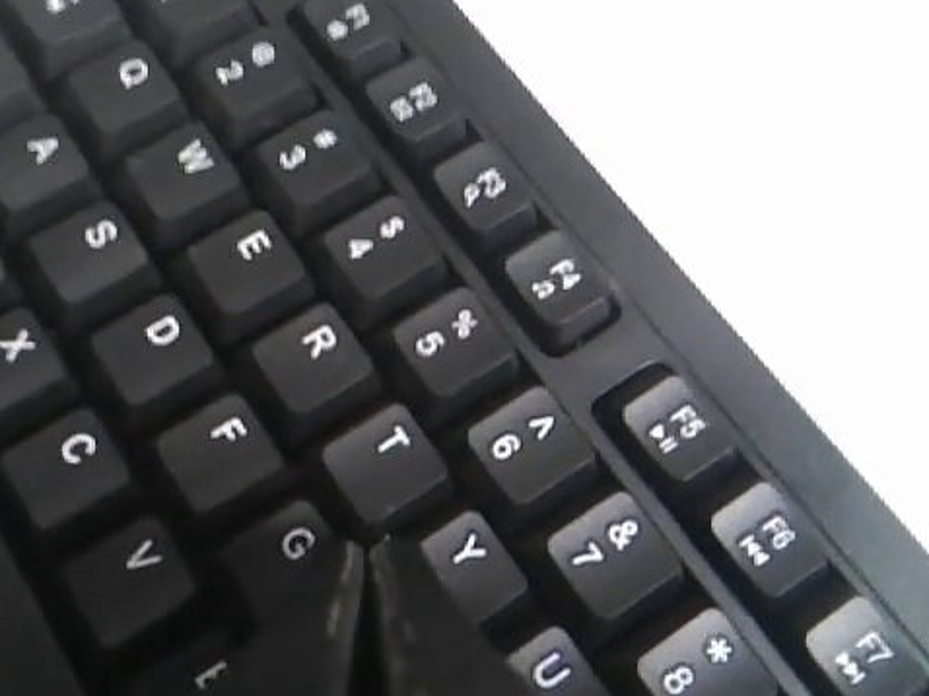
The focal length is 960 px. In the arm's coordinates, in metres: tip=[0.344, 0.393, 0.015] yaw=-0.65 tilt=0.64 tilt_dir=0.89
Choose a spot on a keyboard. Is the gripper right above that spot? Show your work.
Keyboard: at (152, 278)
Going straight down, the gripper lands at: (362, 661)
Gap right in the image ~ -0.032 m
Gap up in the image ~ 0.055 m
Image right, in the arm's axes = (cos(yaw), sin(yaw)) = (cos(-0.65), sin(-0.65)) = (0.796, -0.605)
Image up, in the arm's axes = (-sin(yaw), cos(yaw)) = (0.605, 0.796)
Move = gap right * image right + gap up * image up = -0.032 * (0.796, -0.605) + 0.055 * (0.605, 0.796) = (0.008, 0.063) m
New position = tip + move = (0.344, 0.393) + (0.008, 0.063) = (0.352, 0.456) m
Distance to move = sqrt(0.008**2 + 0.063**2) = 0.064 m
Lined up (within 0.02 m)? 0.064 >= 0.02, so no
